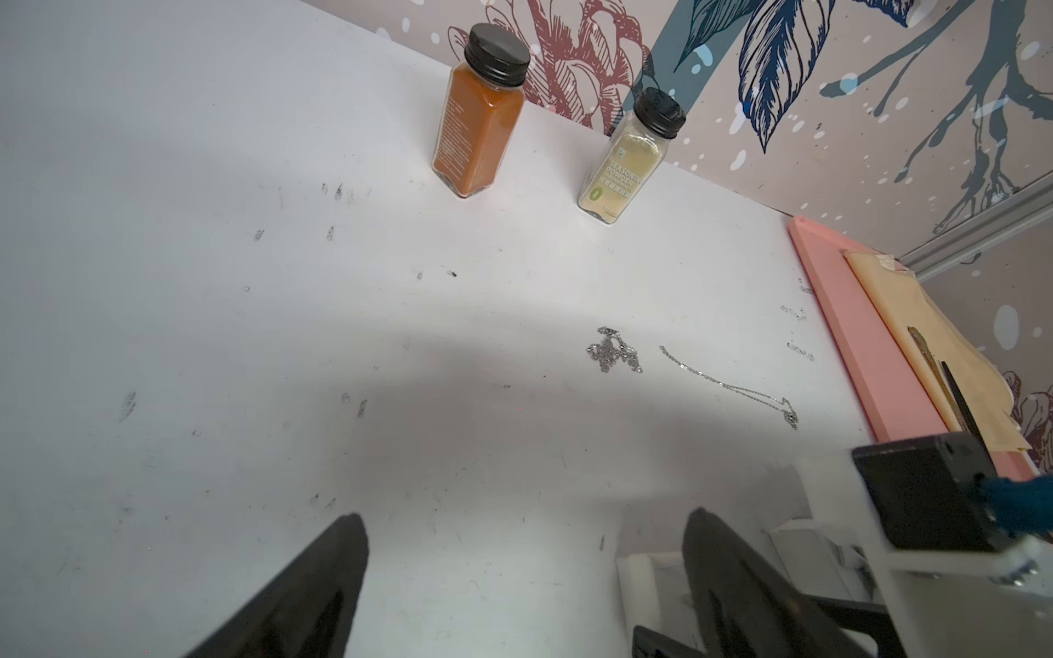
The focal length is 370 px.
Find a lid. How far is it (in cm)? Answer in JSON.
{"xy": [495, 51], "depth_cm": 23.5}
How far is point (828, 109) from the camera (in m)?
0.482
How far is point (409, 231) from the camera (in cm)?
27.6
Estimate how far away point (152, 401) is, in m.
0.173
